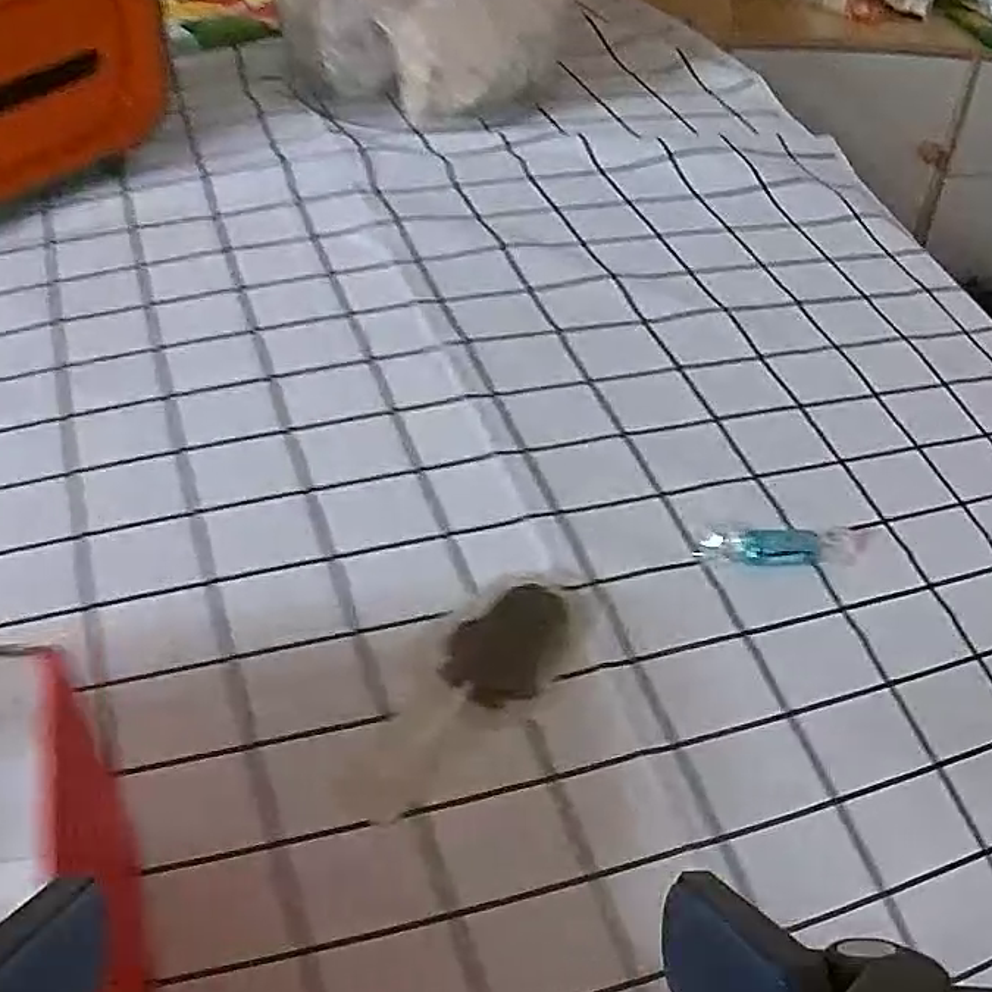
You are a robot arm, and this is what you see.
the dark snack at (501, 653) grasp width: 3cm.
